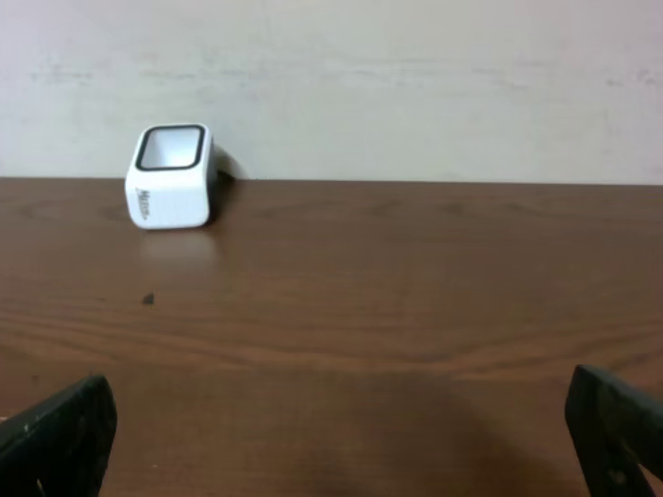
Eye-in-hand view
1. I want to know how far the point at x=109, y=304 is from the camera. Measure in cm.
The z-distance from the camera to the point at x=109, y=304 is 38.7 cm.
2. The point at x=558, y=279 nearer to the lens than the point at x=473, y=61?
yes
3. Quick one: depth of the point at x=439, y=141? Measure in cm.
The point at x=439, y=141 sits 57.3 cm from the camera.
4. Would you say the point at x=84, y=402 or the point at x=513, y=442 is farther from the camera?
Comparing the point at x=513, y=442 and the point at x=84, y=402, the more distant object is the point at x=513, y=442.
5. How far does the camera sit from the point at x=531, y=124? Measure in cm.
The point at x=531, y=124 is at a depth of 55.4 cm.
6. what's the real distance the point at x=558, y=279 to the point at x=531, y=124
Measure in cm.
The real-world distance between the point at x=558, y=279 and the point at x=531, y=124 is approximately 23.5 cm.
